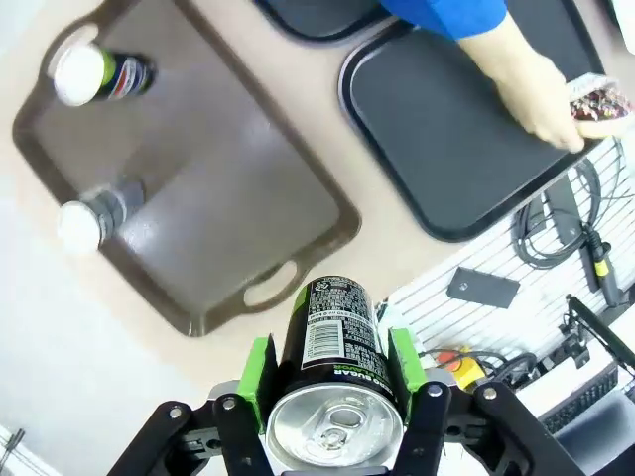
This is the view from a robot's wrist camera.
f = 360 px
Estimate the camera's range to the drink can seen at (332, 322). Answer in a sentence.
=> The camera sees the drink can seen at (332, 322) at a depth of 5.3 in.
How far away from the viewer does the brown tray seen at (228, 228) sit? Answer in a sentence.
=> The range from the camera to the brown tray seen at (228, 228) is 16.1 in.
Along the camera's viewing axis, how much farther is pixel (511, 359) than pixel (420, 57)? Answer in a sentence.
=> Pixel (511, 359) is more remote from the camera than pixel (420, 57) by 15.3 in.
